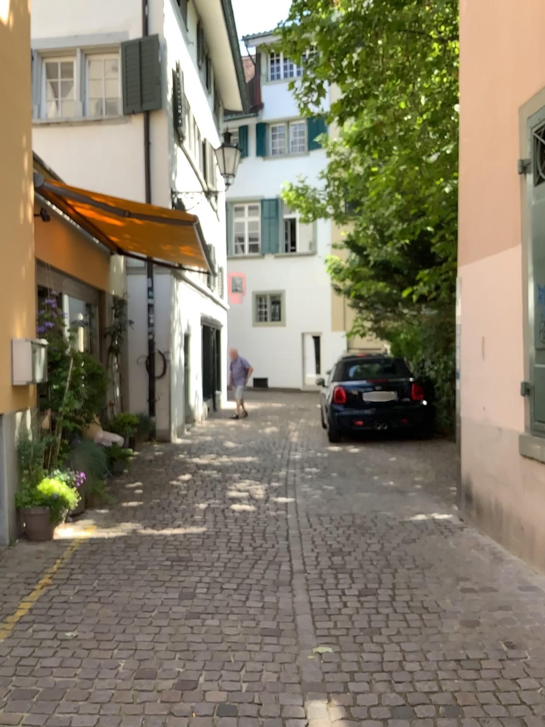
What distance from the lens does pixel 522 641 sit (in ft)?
11.1

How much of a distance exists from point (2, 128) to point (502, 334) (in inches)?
155

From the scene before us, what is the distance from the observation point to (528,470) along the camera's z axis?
15.2 ft

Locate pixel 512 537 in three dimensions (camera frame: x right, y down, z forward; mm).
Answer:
(1669, 1205, 4752)

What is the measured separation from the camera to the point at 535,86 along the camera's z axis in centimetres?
427

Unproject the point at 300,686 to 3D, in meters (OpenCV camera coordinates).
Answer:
(0.12, 1.41, 2.98)

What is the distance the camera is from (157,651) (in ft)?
10.9

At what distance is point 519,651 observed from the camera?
3.27m

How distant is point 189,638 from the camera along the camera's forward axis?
11.4 feet

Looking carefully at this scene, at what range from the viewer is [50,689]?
2.92 m

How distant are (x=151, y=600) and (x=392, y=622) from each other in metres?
1.39

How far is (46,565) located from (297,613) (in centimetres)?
185

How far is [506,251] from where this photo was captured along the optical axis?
4.85m

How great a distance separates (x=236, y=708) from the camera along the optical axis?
9.18 ft

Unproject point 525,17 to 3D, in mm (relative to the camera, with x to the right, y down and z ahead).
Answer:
(1666, -2281, 4506)
